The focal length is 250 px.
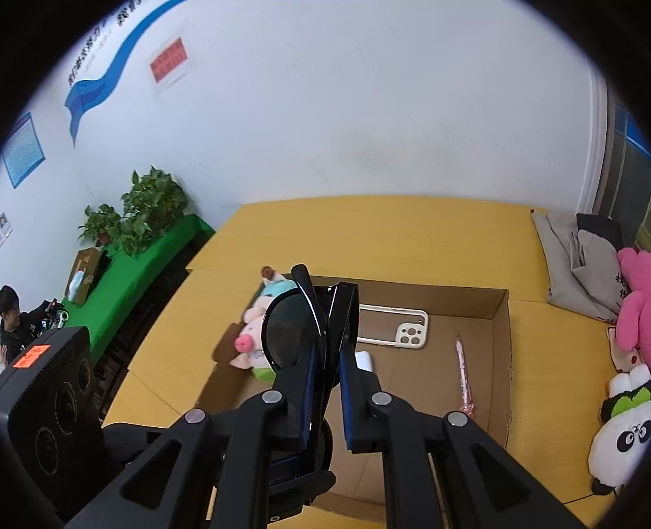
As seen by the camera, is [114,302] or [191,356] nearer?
[191,356]

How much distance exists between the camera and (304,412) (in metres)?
0.073

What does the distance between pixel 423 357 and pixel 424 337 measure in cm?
3.4

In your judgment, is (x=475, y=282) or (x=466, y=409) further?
(x=475, y=282)

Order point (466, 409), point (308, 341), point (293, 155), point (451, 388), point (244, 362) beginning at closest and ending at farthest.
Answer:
point (308, 341) → point (466, 409) → point (451, 388) → point (244, 362) → point (293, 155)

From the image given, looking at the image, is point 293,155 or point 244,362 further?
point 293,155

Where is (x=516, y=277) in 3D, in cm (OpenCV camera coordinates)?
(41.5, -1.0, 43.5)

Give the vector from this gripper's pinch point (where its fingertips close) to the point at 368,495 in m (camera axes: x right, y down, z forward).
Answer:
(0.057, 0.260, 0.121)

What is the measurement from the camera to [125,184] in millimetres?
1140

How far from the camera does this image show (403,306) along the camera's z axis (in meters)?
0.439

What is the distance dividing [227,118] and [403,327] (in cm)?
87.4

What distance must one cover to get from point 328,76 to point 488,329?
73.6 centimetres

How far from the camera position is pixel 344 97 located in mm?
568

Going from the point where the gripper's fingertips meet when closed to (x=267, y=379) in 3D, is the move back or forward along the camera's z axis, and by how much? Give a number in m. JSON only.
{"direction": "forward", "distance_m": 0.245}

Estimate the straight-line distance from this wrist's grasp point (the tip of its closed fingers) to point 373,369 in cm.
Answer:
29.1

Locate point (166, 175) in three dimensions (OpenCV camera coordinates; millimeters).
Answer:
(-781, -518, 953)

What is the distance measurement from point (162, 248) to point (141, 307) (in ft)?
1.102

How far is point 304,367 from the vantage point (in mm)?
95

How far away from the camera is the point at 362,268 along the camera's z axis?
0.569m

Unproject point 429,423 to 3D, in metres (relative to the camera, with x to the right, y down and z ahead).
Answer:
(0.034, 0.046, 0.067)

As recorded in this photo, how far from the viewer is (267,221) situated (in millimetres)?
838

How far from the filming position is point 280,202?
926 millimetres

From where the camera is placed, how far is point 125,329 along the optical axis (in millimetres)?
937

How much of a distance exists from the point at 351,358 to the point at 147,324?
53.20 inches

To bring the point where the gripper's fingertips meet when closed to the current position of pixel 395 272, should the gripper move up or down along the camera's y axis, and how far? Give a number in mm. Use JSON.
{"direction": "up", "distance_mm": 57}

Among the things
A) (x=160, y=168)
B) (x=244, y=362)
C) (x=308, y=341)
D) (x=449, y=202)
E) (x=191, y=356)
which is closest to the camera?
(x=308, y=341)

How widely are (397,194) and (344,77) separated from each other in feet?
1.357
